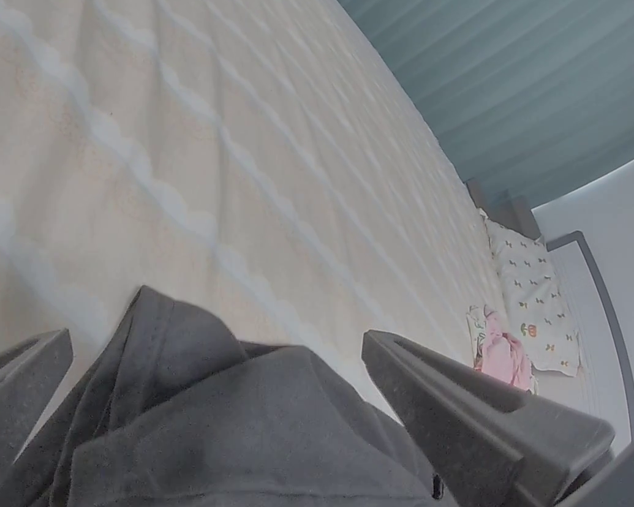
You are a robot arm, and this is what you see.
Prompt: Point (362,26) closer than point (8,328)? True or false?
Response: False

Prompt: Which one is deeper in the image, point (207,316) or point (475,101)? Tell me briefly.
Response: Farther: point (475,101)

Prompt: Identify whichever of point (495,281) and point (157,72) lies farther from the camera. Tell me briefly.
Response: Point (495,281) is more distant.

